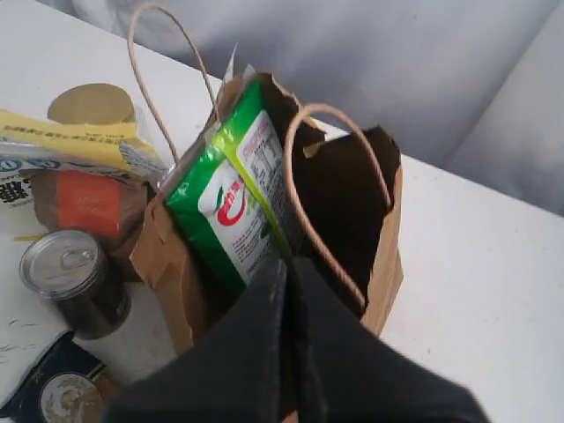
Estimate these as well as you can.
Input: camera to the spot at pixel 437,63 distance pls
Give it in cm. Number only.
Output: 72.1
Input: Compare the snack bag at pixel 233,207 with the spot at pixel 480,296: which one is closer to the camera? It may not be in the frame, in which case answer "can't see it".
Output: snack bag at pixel 233,207
